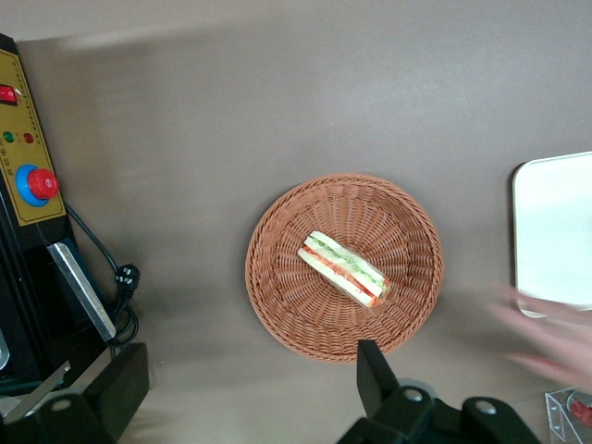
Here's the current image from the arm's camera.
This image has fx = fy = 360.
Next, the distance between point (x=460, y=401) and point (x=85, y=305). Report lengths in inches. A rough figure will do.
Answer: 25
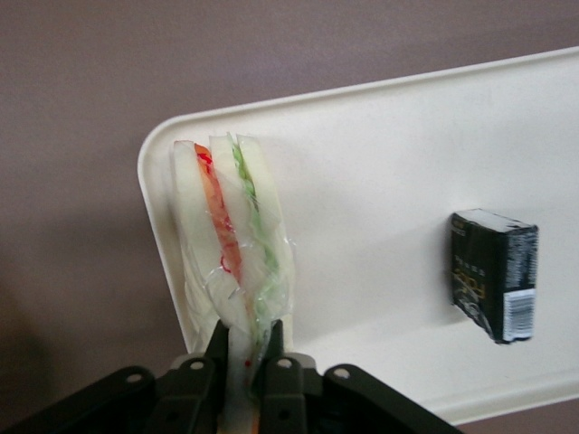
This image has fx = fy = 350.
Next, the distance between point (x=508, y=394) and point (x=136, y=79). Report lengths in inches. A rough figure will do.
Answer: 15
